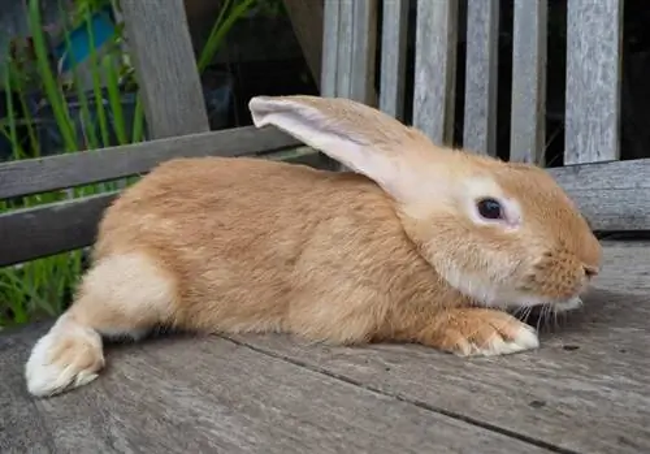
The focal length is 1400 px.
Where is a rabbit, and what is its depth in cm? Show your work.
Pixel: (329, 247)
Opposite edges: (83, 275), (586, 224)
Size in pixels = sqrt((586 - 83)^2 + (275 - 224)^2) = 506 px
Actual size: about 40.0 cm
Distance from the camera = focal length * actual size / size in pixels = 1400 * 40.0 / 506 = 110.7 cm
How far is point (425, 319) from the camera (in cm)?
107.1
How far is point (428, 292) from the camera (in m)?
1.069
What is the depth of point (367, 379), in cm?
100.4
